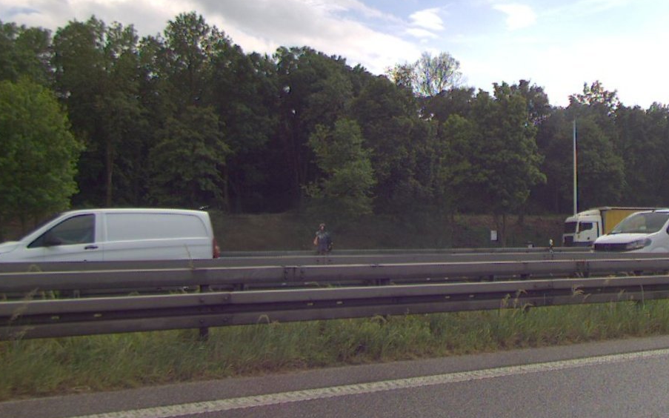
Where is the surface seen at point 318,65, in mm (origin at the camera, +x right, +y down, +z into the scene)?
(-1399, -13611, 72893)

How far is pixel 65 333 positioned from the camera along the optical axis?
7430 millimetres

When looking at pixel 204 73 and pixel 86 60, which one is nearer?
pixel 86 60

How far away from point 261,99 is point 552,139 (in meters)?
29.5

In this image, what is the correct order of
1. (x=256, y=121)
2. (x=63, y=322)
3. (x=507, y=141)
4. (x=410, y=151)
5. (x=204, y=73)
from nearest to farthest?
(x=63, y=322)
(x=507, y=141)
(x=410, y=151)
(x=204, y=73)
(x=256, y=121)

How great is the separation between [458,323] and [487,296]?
50 cm

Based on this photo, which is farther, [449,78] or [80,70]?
[449,78]

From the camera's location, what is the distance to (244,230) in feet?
54.3

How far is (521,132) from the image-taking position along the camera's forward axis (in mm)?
43247

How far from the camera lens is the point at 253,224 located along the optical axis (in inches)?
658

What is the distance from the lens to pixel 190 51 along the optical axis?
247ft

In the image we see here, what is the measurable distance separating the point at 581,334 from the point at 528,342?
793mm

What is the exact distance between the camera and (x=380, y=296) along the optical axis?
7.84 m

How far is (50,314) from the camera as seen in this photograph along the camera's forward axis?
789 centimetres

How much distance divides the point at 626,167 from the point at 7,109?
205 feet

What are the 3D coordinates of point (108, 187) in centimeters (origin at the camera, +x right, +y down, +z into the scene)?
(-2258, -213, 7746)

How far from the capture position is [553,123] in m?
73.9

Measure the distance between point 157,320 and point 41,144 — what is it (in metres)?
30.6

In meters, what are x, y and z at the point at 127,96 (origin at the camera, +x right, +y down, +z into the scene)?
(-17.08, -9.01, 63.61)

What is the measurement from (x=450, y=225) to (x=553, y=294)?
64687mm

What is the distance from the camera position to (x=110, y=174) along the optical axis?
256ft

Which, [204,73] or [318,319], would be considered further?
[204,73]

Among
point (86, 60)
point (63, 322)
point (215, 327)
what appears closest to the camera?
point (63, 322)
